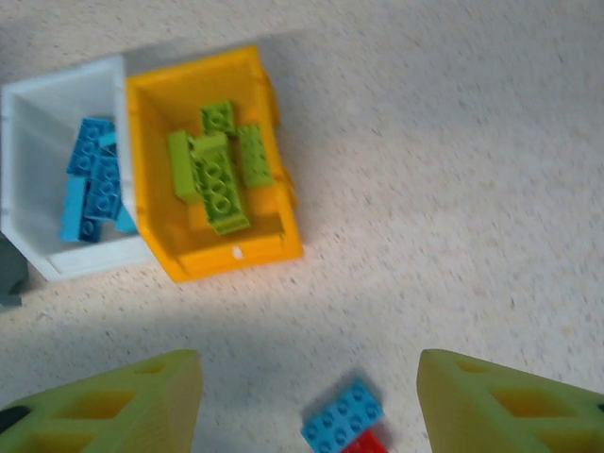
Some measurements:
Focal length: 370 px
The distance separating the yellow bin at (x=236, y=256) from the fingertips is 23.0 centimetres.
Measured against the claw, the white bin at (x=94, y=260) lies left.
Along where the gripper points, the separation between its tips and the white bin at (x=94, y=260) is 21.7 centimetres.
